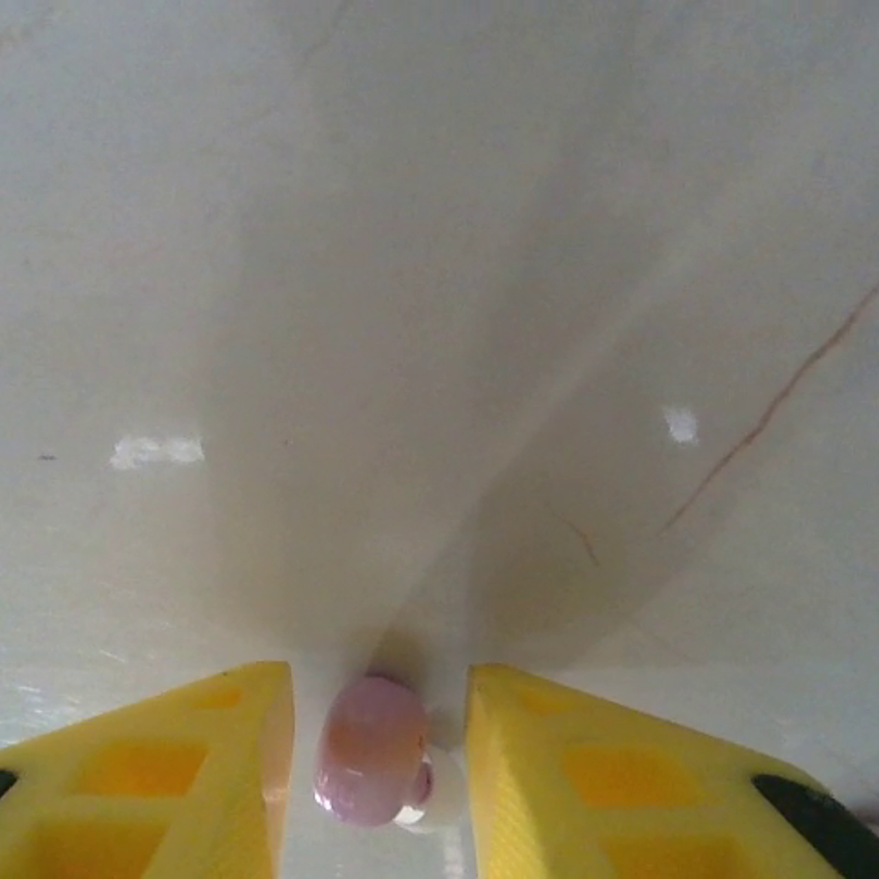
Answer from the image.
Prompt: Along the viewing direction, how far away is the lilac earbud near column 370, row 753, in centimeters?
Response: Maybe 9.1cm.

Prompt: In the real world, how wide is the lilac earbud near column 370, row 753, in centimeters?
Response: I'd estimate 1.4cm.

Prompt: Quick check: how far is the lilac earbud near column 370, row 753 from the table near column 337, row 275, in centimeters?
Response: They're about 6.0cm apart.

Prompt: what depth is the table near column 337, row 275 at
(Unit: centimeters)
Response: Roughly 7.3cm.

